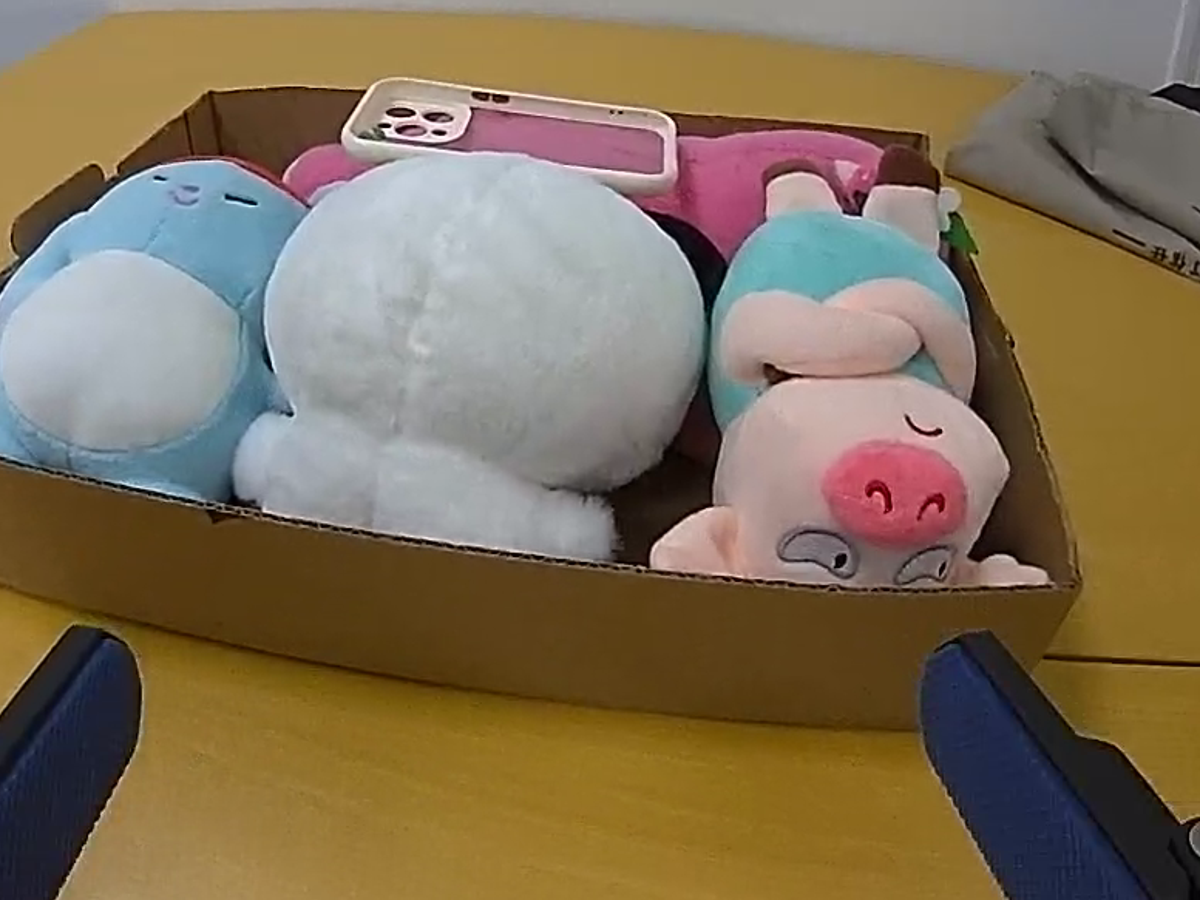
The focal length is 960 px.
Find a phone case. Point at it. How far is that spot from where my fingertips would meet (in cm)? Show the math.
Where the fingertips would meet: pixel (546, 624), depth: about 12.9 cm
Phone case: pixel (633, 147), depth: about 43.4 cm
Ahead = object depth - fingertip depth = 43.4 - 12.9 = 30.5 cm
Right of the fingertips: about 4.3 cm
Down from the fingertips: about -13.5 cm
Distance = sqrt(ahead^2 + right^2 + down^2) = sqrt(30.5^2 + 4.3^2 + (-13.5)^2) = 33.6 cm
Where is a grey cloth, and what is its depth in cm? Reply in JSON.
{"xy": [1131, 169], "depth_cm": 62.9}
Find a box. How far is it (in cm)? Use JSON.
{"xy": [607, 635], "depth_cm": 28.8}
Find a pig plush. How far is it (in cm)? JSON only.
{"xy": [856, 468], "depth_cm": 27.3}
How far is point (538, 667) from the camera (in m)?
0.305
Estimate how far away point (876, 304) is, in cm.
31.4
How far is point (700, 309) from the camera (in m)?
0.347
